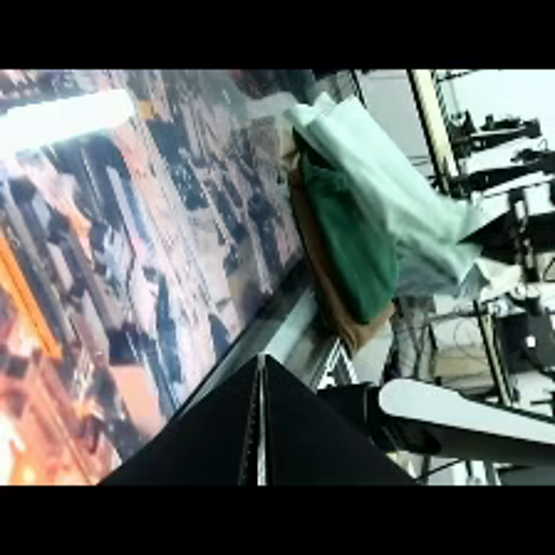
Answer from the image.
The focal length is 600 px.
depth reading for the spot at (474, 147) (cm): 279.4
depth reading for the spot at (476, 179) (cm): 235.2
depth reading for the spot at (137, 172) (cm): 54.2
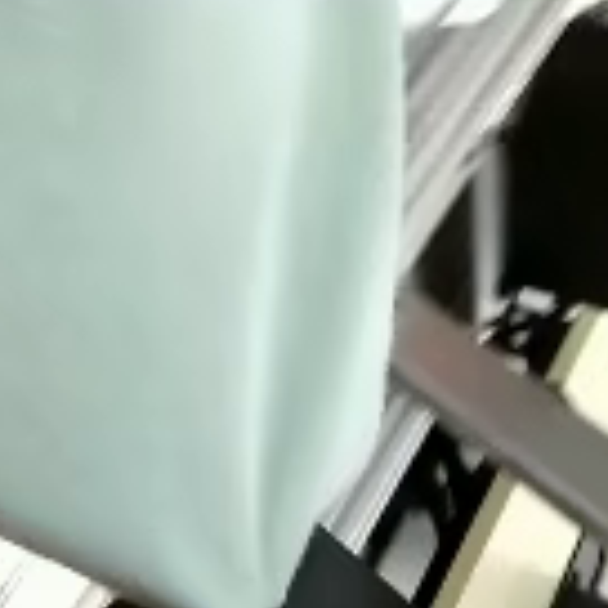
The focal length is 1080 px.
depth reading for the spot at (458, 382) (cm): 40.6
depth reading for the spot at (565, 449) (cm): 38.8
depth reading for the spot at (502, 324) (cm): 62.0
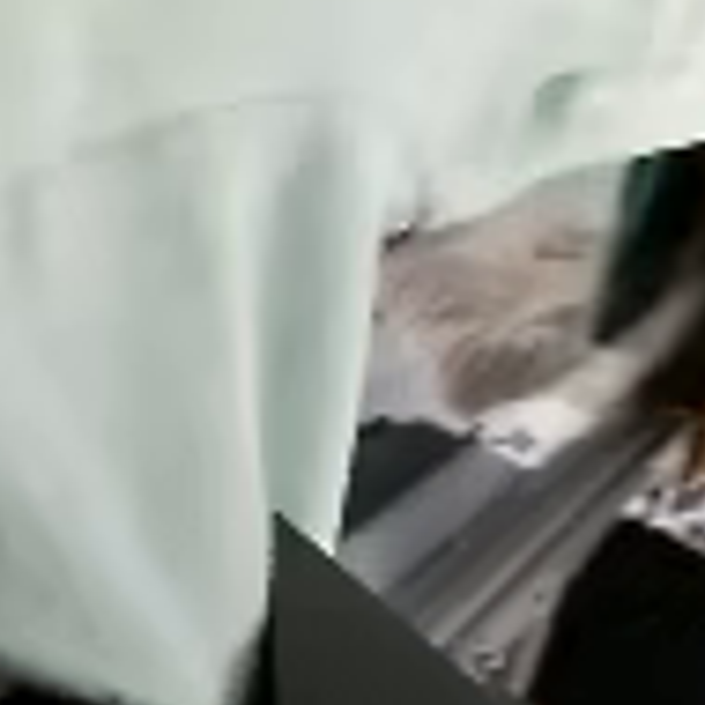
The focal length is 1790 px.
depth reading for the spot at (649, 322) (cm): 79.6
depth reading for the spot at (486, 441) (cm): 65.2
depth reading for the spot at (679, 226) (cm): 85.5
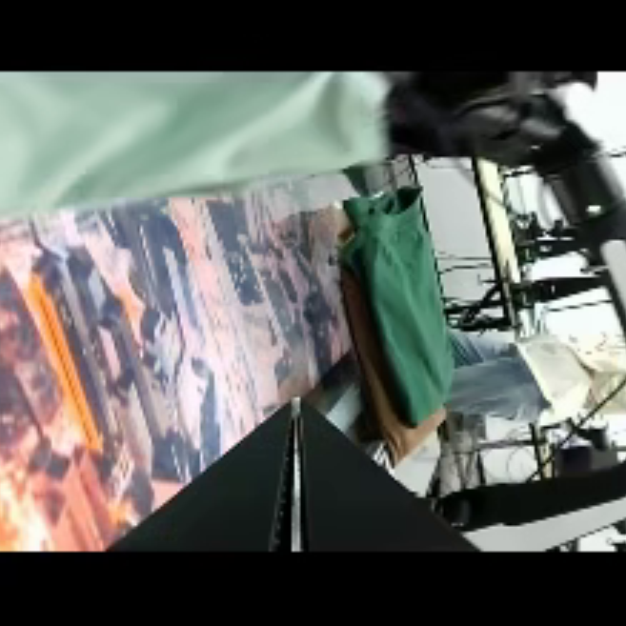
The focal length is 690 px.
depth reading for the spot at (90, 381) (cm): 44.7
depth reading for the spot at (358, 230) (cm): 86.0
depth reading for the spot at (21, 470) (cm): 38.2
